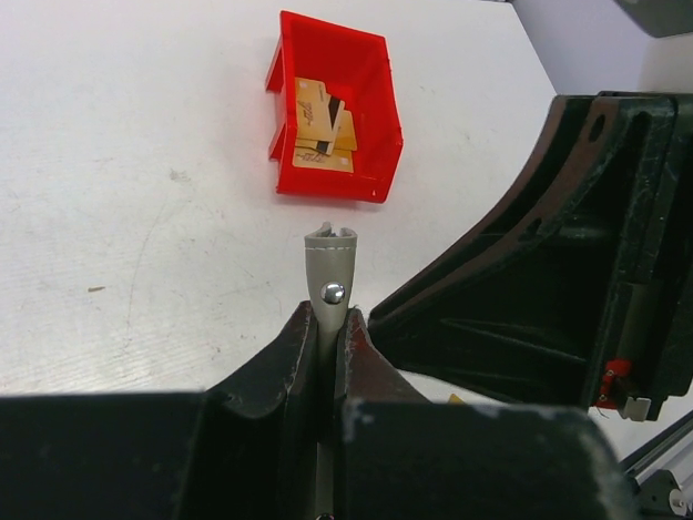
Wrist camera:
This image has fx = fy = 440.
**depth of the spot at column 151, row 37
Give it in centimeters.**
46

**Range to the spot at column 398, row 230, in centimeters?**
50

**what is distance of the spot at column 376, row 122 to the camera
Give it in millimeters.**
481

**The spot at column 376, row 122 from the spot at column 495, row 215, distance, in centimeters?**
35

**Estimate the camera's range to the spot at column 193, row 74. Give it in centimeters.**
46

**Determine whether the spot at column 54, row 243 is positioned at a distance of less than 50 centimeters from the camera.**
Yes.

